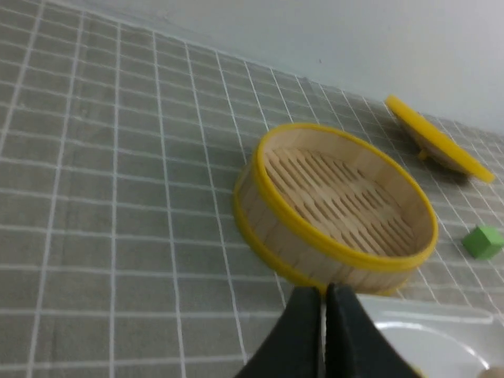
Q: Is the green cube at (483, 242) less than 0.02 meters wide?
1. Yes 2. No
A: 2. No
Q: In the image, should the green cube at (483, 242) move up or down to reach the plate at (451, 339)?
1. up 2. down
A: 2. down
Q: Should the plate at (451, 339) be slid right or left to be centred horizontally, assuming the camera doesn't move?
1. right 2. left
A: 2. left
